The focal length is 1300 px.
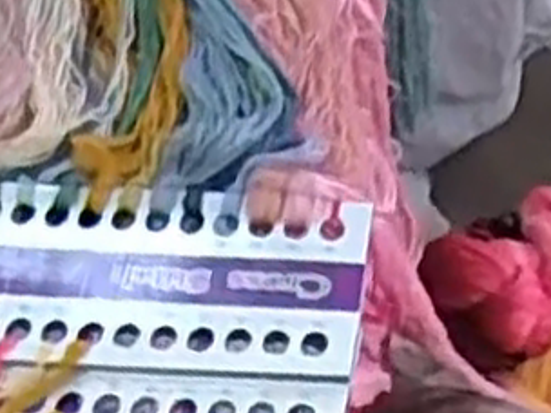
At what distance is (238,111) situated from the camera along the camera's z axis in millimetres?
525

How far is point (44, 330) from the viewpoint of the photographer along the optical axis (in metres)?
0.465

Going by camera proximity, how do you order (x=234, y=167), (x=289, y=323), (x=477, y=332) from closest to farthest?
(x=289, y=323)
(x=234, y=167)
(x=477, y=332)

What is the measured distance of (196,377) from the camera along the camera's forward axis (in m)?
0.443

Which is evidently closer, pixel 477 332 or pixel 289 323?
pixel 289 323

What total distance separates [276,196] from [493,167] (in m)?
0.906

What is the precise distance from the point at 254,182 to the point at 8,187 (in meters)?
0.098

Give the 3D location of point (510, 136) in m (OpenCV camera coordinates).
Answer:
(0.245, -0.073, 1.363)

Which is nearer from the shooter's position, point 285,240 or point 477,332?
point 285,240

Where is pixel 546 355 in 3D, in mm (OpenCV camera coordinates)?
(197, 109, 942)

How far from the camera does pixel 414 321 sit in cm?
60.3

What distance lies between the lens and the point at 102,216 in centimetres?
50.0

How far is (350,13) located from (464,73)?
541mm

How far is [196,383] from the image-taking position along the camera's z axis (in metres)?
0.441

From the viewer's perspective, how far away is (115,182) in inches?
19.98

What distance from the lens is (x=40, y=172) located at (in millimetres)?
511

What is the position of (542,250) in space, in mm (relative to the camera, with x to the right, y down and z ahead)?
(208, 35, 1012)

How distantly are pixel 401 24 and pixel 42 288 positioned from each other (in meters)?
0.424

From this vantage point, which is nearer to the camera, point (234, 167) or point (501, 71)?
point (234, 167)

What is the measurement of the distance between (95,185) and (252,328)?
96 millimetres

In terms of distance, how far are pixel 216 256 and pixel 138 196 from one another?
0.044 metres

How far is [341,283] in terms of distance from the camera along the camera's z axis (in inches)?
18.44

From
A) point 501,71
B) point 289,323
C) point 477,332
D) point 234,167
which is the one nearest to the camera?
point 289,323
